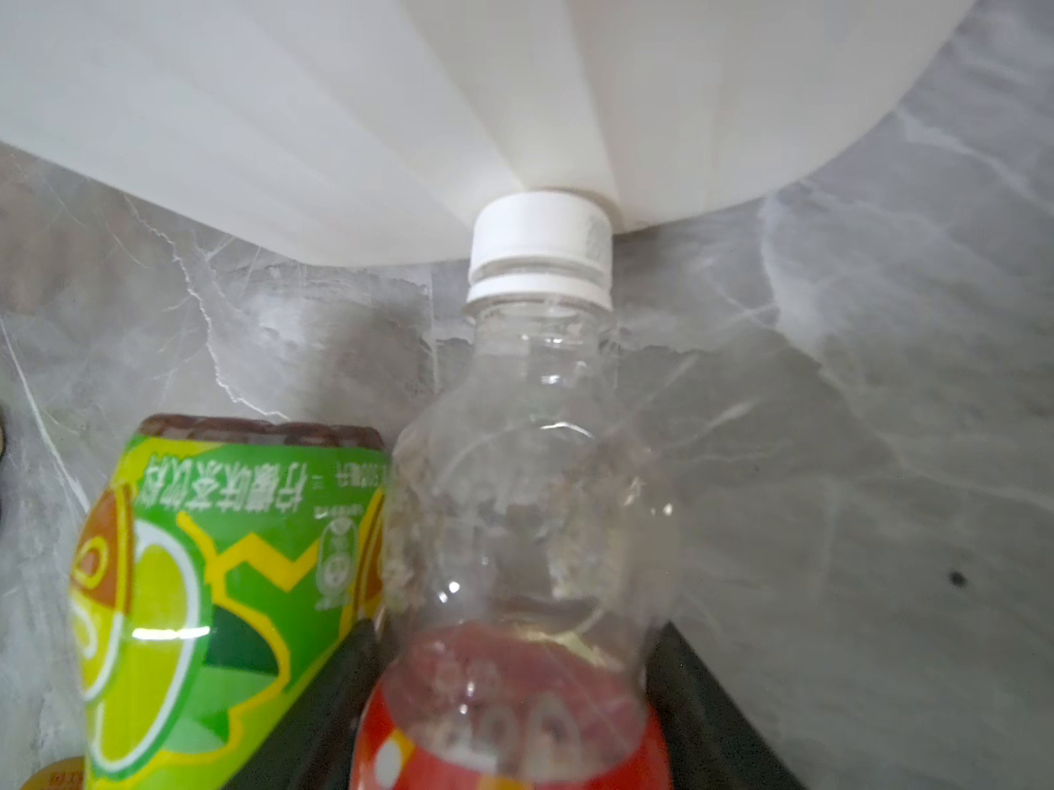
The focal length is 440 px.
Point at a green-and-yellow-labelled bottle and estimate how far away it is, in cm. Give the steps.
Location: (203, 580)
Edges: (69, 609), (357, 622)
Size in the image = sqrt((357 - 69)^2 + (622 - 609)^2) = 288 px
True size: about 5.3 cm
Depth = focal length * true size / size in the image = 440 * 5.3 / 288 = 8.1 cm
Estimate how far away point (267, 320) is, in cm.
16.7
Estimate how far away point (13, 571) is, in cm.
21.4
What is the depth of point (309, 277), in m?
0.162
